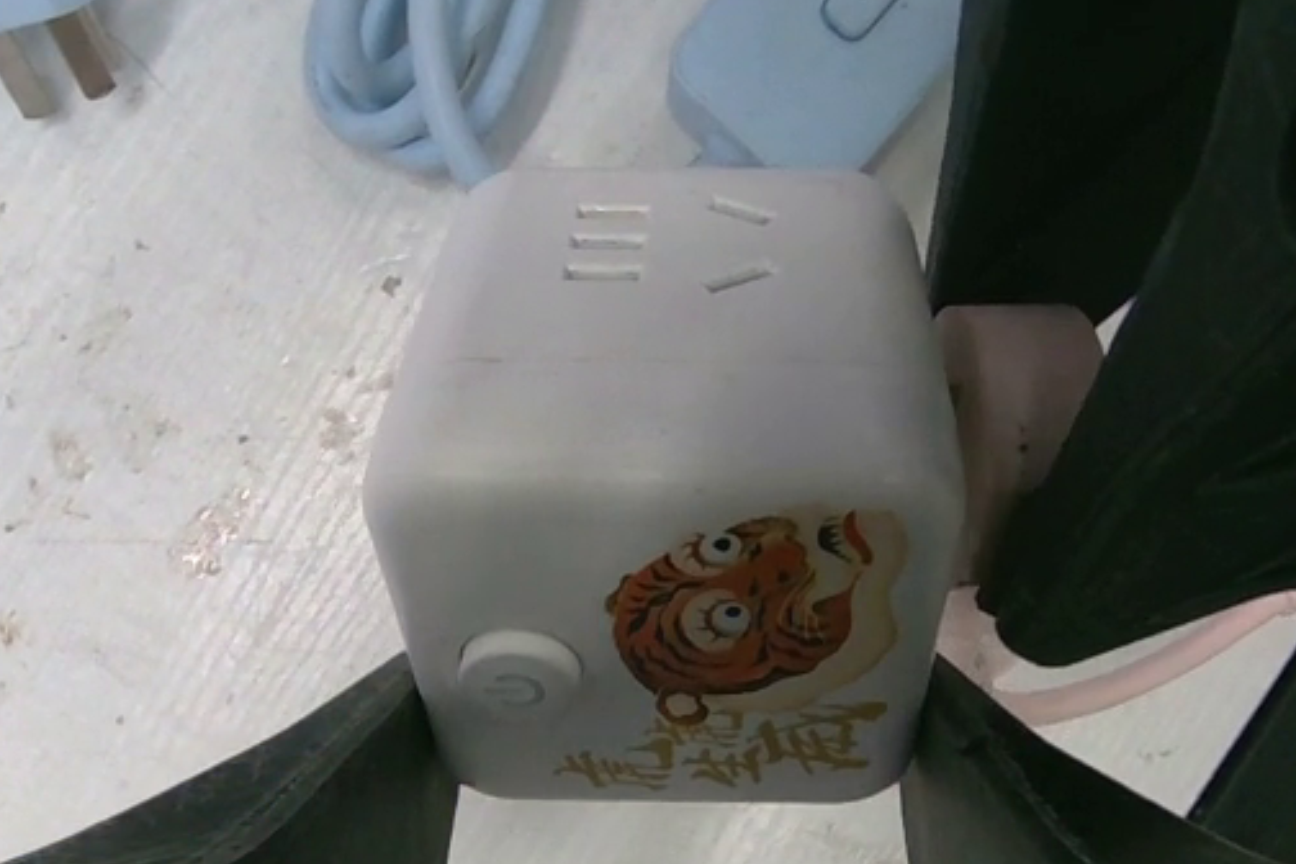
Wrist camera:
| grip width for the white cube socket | 0.054 metres. |
